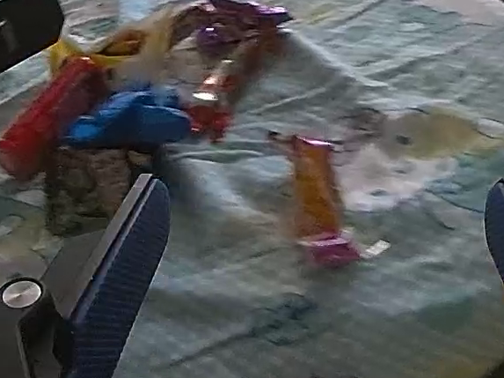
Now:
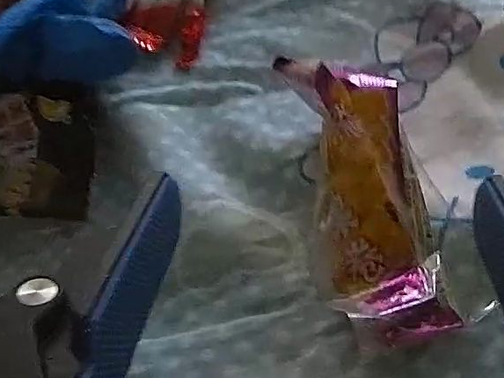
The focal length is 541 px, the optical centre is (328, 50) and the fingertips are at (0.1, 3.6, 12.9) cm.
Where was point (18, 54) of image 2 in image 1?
[123, 124]
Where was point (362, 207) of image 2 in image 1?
[309, 198]
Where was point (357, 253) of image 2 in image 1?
[307, 221]
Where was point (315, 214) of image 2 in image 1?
[288, 211]
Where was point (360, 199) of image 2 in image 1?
[308, 195]
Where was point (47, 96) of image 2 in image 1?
[136, 151]
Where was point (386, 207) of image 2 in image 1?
[322, 200]
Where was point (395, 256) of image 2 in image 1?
[326, 223]
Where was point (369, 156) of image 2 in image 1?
[315, 175]
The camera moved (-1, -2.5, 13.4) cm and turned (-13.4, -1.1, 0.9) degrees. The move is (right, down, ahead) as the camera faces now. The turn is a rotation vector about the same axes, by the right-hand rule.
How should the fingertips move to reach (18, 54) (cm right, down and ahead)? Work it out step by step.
Same point in image 1: (123, 124)
Lens distortion: too large to triangulate
Depth ≈ 14.8 cm
Right of the camera ≈ -9.6 cm
Down from the camera ≈ 0.1 cm
Offset = (right, down, depth) - fingertips = (-9.6, 0.1, 14.8) - (0.1, 3.6, 12.9) = (-9.7, -3.5, 1.9) cm
Between the fingers? no
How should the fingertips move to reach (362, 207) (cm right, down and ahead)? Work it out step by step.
Same point in image 1: (309, 198)
Lens distortion: small
Corrected for the turn = (309, 198) rotated by (13.4, 1.1, -0.9) degrees = (321, 68)
Shift in y = 68 - 207 = -139 px
Pixels from centre = 68 - 50 = 18 px
Depth = (focal length * move down - pixels from centre * move ahead) / shift = (541 * (-2.5) - 18 * 13.4) / (-139) = (-1352.5 - 241.2) / (-139) = -1593.7 / (-139) = 11.5 cm
Right of the camera = (x - centre x) * depth / focal length = (362 - 328) * 11.5 / 541 = 0.7 cm
Down from the camera = (y - centre y) * depth / focal length = (207 - 50) * 11.5 / 541 = 3.3 cm
Offset = (right, down, depth) - fingertips = (0.7, 3.3, 11.5) - (0.1, 3.6, 12.9) = (0.6, -0.3, -1.4) cm
Between the fingers? yes
